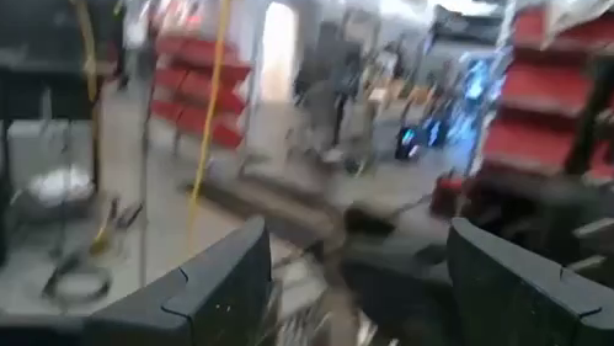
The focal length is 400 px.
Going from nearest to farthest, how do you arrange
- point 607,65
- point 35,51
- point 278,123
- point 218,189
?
point 607,65
point 35,51
point 218,189
point 278,123

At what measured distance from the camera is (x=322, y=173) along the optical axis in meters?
4.193

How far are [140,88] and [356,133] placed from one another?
2.410 meters

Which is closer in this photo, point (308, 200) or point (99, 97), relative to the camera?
point (99, 97)

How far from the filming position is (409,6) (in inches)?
189.16

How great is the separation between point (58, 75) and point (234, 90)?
5.232 feet

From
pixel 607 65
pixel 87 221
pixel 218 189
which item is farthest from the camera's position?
pixel 218 189

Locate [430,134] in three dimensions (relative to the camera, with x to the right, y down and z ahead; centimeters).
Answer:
(161.8, -50.2, 515.1)

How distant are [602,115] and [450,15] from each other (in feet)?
13.921

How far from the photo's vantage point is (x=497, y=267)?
7.8 centimetres

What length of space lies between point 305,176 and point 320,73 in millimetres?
1154

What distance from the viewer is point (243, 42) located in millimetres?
3607

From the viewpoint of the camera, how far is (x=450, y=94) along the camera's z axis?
16.338 feet

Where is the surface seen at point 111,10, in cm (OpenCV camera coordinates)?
(-111.9, -93.3, 231.6)

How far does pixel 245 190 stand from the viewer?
3.421 meters

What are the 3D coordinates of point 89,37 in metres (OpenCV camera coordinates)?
(-1.227, -0.766, 2.288)

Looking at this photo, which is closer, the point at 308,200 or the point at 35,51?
the point at 35,51

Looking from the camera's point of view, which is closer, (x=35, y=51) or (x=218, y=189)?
(x=35, y=51)

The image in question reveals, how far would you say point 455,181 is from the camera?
3.343m

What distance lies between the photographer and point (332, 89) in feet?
14.104

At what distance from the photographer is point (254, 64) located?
364.4cm

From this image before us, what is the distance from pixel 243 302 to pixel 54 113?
2.697m

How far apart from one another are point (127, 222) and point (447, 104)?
4.000 metres
